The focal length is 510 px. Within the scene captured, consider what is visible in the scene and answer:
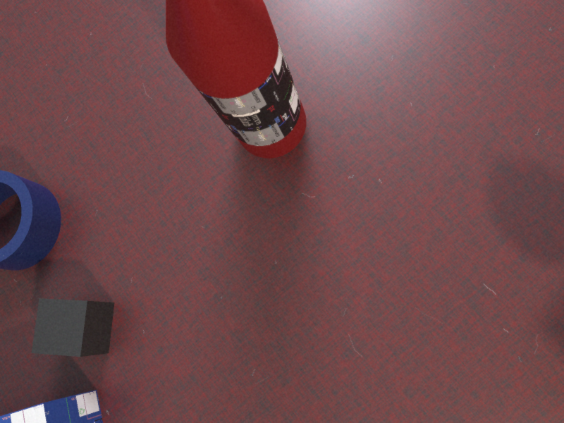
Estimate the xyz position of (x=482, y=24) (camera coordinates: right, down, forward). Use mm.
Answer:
(204, -190, 519)

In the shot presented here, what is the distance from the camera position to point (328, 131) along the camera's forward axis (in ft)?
1.727

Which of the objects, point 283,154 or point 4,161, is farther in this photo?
point 4,161

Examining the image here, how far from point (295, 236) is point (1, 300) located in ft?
1.087

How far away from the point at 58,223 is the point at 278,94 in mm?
300

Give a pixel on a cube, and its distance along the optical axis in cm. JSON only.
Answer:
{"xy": [72, 327], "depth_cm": 48.0}

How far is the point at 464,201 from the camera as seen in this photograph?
1.595 feet

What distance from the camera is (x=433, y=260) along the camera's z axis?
0.481m

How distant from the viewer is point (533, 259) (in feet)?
1.524

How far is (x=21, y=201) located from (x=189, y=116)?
0.193m

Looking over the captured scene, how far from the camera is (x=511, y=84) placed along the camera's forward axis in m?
0.501

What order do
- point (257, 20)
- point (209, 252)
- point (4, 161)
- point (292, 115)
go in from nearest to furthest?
1. point (257, 20)
2. point (292, 115)
3. point (209, 252)
4. point (4, 161)

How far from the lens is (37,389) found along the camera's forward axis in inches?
20.81

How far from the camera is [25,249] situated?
522 mm

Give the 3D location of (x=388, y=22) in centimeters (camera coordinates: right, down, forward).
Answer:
(11.3, -20.0, 53.8)

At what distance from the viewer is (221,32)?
0.328 metres

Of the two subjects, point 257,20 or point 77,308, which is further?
point 77,308

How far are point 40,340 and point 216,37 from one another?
13.28 inches
